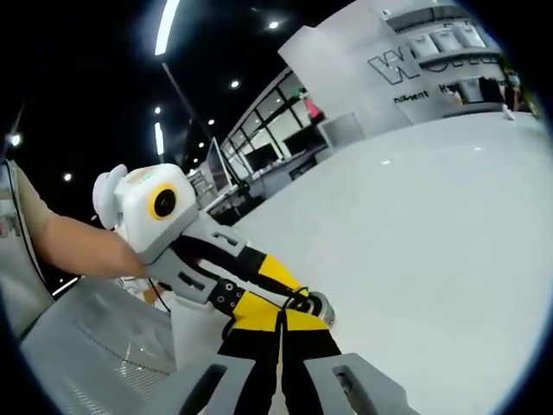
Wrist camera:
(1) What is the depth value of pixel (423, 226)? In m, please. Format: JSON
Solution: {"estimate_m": 0.16}
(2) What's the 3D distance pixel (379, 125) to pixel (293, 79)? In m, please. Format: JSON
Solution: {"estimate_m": 1.91}
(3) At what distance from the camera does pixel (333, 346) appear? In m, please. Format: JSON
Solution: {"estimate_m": 0.06}
